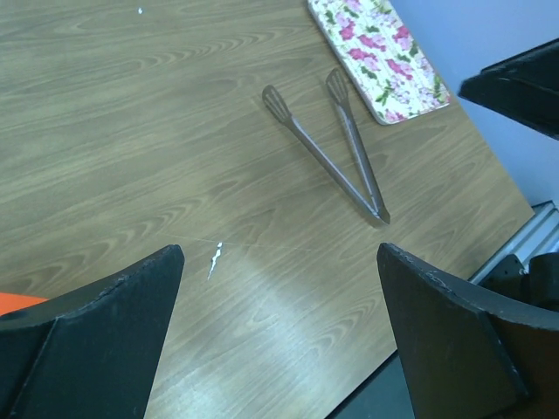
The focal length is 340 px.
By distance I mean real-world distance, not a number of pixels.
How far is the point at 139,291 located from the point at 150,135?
37.7 cm

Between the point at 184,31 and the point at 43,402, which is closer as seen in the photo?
the point at 43,402

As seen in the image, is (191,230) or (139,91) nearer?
(191,230)

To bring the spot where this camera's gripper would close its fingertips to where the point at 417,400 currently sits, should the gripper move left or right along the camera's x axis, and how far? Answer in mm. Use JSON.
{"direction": "right", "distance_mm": 45}

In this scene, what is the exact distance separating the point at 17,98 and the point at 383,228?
50.9 centimetres

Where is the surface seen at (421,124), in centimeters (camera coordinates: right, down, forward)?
(26.6, -16.8, 65.0)

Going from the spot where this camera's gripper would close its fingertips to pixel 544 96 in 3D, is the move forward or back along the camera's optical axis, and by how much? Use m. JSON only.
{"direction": "forward", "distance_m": 0.075}

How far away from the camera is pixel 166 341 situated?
0.367 m

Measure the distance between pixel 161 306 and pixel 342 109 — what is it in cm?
52.6

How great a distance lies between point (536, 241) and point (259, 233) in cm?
56.6

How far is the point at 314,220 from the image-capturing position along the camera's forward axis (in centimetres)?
48.7

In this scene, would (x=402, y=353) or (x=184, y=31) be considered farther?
(x=184, y=31)

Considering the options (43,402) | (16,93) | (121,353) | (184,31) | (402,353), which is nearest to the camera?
(43,402)

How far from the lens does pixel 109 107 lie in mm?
431

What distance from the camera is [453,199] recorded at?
2.011ft

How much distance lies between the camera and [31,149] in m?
0.381

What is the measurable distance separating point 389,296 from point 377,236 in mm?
399

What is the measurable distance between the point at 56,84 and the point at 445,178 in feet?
2.036

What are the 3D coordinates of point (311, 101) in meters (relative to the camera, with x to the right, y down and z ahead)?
(0.048, -0.183, 0.563)

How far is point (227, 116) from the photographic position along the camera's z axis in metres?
0.493

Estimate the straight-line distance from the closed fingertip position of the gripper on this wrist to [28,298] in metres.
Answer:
0.263

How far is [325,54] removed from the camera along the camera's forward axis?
0.616m

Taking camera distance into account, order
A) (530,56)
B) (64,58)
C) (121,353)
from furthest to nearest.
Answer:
(64,58) → (530,56) → (121,353)

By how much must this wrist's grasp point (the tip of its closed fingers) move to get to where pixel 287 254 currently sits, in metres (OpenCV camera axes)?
(0.009, 0.039, 0.306)

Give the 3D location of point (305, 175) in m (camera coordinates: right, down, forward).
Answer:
(0.034, -0.054, 0.508)

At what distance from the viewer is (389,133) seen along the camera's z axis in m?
0.608

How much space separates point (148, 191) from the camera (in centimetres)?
41.4
